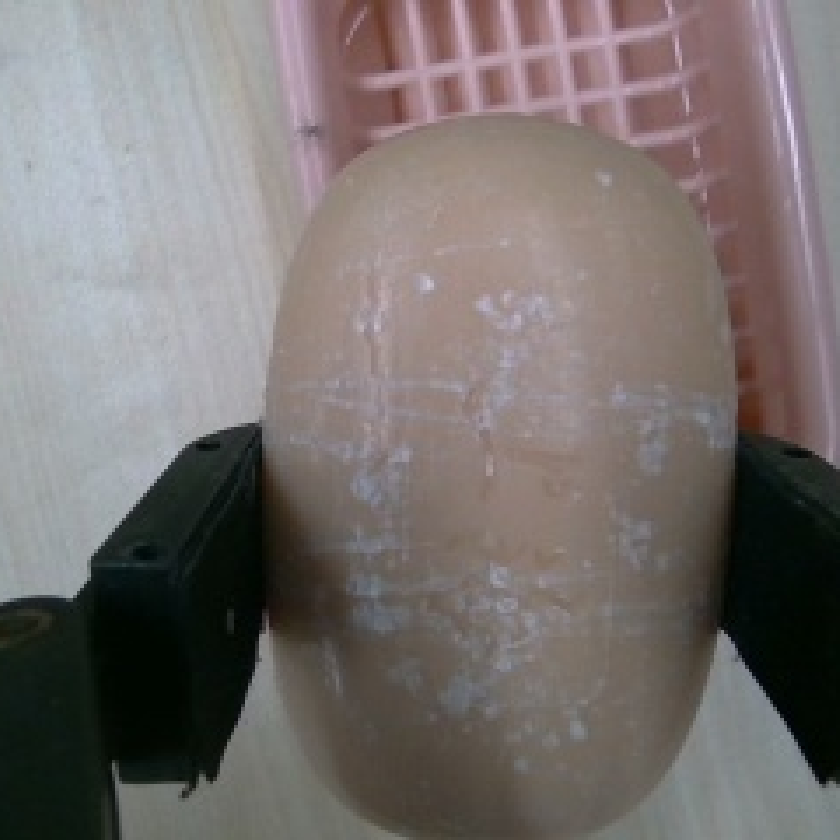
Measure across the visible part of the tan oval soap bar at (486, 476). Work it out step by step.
Real size ~ 5.0 cm
Edges: (267, 476), (729, 476)
Apparent size = 729 - 267 = 462 px
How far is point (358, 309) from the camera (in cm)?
7.6
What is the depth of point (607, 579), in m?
0.08
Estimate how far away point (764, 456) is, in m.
0.08
